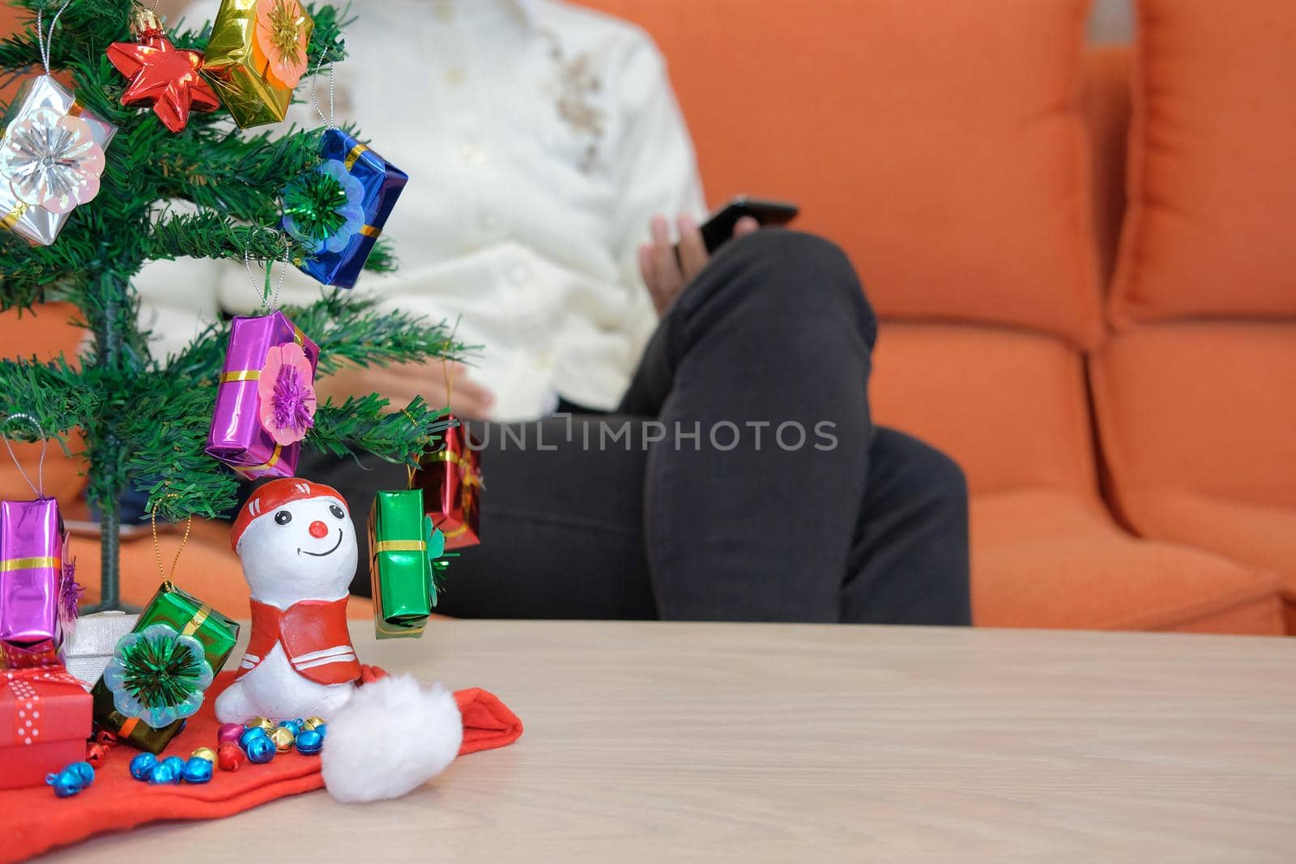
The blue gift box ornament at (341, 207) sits 23.3 inches from the camera.
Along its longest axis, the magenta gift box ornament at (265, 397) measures 2.3 inches.
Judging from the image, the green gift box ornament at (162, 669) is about 2.2 inches long.
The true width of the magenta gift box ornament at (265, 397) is 1.4 inches.
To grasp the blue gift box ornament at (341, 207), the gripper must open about 1.6 inches.
